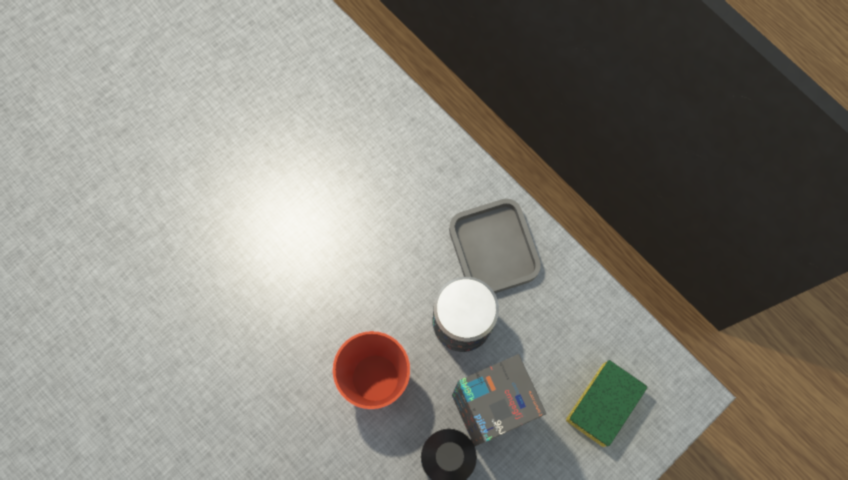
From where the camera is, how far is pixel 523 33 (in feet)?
5.382

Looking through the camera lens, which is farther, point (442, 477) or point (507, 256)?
point (507, 256)

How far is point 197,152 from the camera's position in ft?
4.181

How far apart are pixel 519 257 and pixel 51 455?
615mm

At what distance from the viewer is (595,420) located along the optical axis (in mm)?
1163

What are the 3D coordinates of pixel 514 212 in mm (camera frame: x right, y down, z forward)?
(114, -35, 1255)

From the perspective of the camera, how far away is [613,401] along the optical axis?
3.833 ft

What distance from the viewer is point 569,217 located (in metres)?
2.004

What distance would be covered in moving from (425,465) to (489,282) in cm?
25.3

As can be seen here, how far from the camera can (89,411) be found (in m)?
1.199

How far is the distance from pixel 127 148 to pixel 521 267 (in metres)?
0.526

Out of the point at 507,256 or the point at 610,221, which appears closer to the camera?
the point at 507,256

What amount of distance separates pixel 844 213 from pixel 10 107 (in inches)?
42.49

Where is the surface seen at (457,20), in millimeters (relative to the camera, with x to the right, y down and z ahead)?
(62, -406, 1834)

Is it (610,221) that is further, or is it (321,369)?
(610,221)

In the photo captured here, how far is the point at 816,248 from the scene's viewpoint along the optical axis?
1387 mm

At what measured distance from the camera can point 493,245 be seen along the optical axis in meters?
1.245
